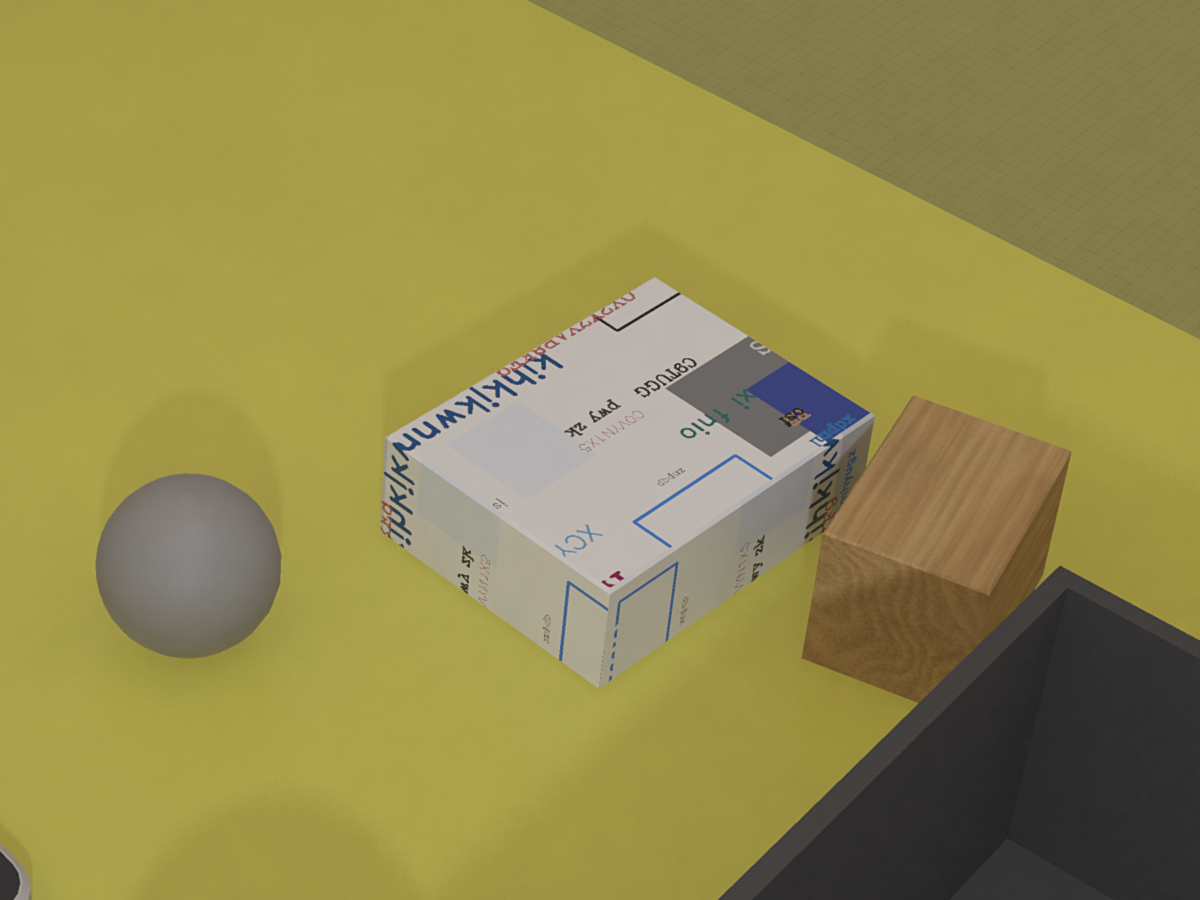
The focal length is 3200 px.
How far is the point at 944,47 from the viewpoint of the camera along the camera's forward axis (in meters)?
2.221

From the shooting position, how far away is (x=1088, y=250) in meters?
2.053

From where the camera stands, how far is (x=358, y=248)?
0.814 meters

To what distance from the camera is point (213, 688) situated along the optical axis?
2.266 ft

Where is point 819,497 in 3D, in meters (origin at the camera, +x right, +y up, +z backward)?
(0.050, -0.011, -0.734)

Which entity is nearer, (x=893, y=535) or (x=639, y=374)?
(x=893, y=535)

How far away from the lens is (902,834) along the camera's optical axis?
611 mm

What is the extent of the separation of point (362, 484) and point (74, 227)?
0.396ft

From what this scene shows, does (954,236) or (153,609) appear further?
(954,236)

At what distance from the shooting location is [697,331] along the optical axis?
75.1 cm

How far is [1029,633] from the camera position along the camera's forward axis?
24.36 inches

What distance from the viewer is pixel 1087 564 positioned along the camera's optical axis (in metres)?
0.745

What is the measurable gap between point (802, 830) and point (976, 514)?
14.4 centimetres

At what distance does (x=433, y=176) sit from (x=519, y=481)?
0.159m

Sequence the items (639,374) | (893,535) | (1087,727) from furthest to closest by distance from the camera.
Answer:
1. (639,374)
2. (893,535)
3. (1087,727)

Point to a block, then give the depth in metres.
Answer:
[932, 548], 0.686 metres

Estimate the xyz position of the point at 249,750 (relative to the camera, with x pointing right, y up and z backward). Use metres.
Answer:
(-0.074, -0.064, -0.677)

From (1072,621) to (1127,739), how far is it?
0.027 meters
